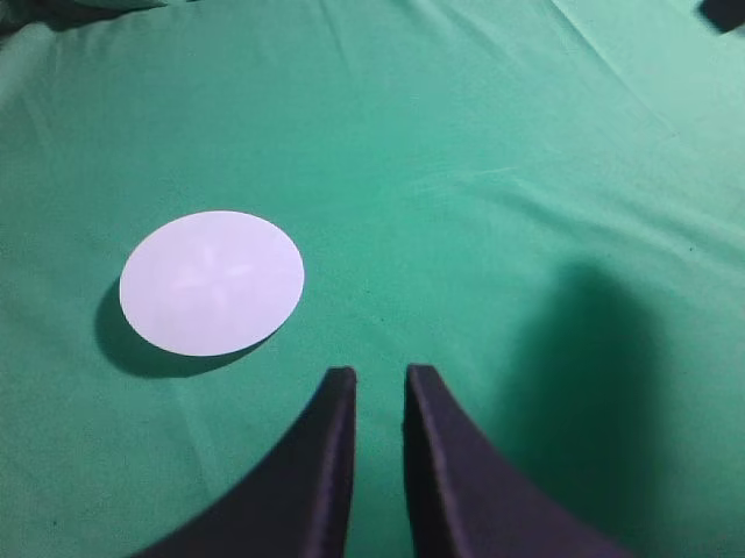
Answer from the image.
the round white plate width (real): 0.118 m
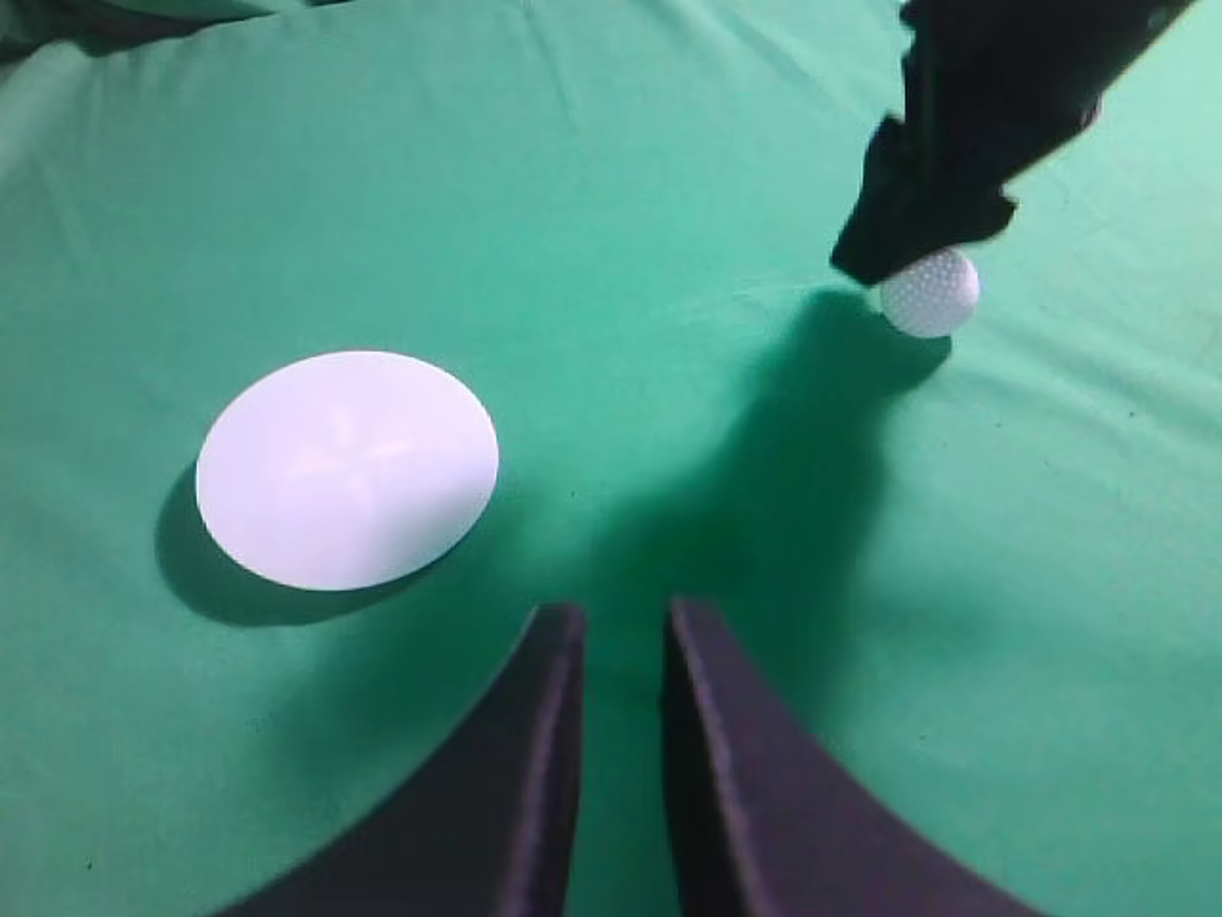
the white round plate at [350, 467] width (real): 0.118 m
